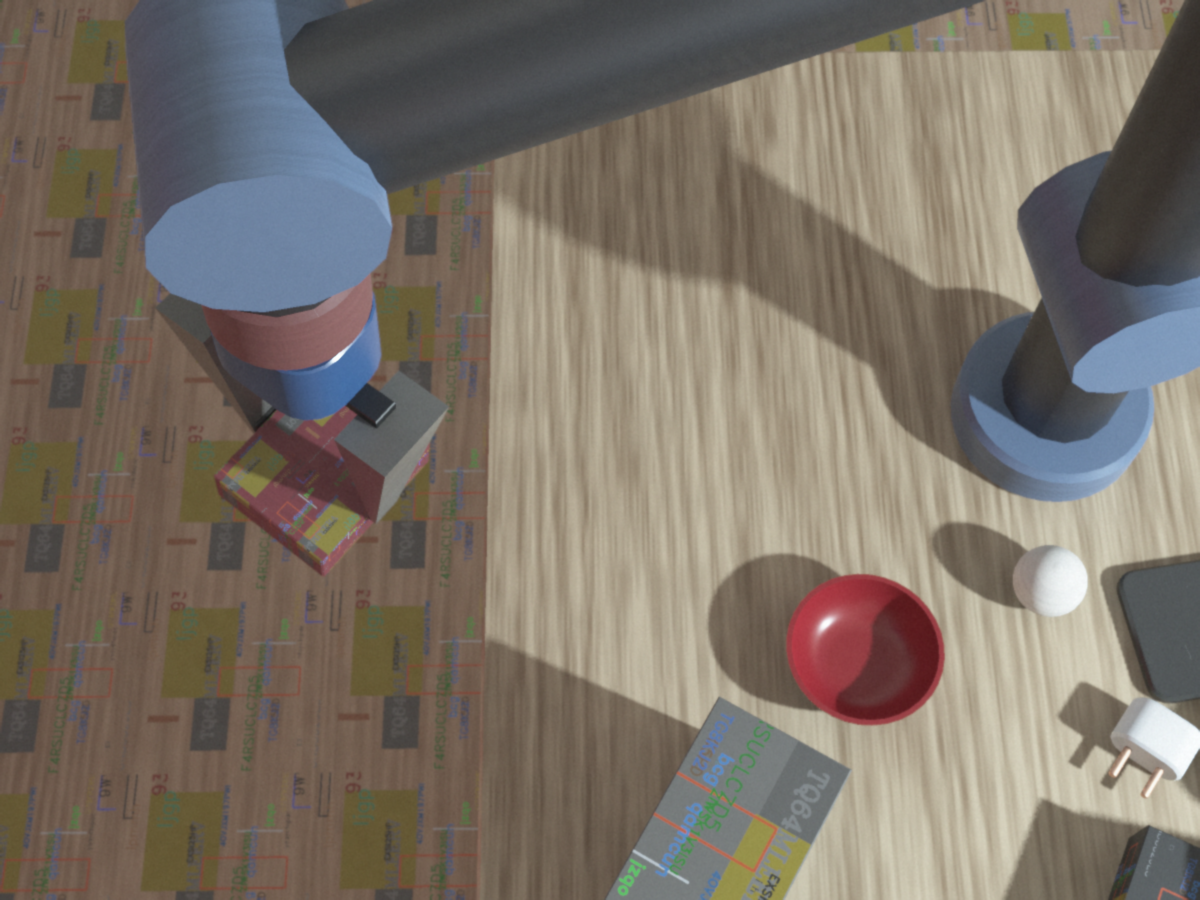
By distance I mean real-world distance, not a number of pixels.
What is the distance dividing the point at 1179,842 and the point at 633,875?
28.2 cm

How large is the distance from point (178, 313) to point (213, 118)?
0.699ft

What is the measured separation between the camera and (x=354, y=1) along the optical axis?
6.205ft

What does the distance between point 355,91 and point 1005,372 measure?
503 millimetres

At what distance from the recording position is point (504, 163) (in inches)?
41.07

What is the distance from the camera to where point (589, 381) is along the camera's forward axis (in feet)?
3.207

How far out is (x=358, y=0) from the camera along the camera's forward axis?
1892mm

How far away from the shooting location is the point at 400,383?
0.726 metres

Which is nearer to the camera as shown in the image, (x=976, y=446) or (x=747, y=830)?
(x=747, y=830)

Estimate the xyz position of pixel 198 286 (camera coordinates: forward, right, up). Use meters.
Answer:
(0.577, -0.142, 0.058)

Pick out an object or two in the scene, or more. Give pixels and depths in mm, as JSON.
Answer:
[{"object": "charger", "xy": [1154, 741], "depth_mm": 860}, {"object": "bowl", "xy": [865, 649], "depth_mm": 903}]

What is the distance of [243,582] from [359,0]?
0.722 m

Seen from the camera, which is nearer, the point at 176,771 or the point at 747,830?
the point at 747,830

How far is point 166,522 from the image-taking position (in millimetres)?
1617

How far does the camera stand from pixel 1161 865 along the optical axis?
32.40 inches

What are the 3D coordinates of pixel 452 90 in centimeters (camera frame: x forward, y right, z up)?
(54.2, -4.9, 12.0)

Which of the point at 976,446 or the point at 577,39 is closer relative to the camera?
the point at 577,39

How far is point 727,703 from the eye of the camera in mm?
819
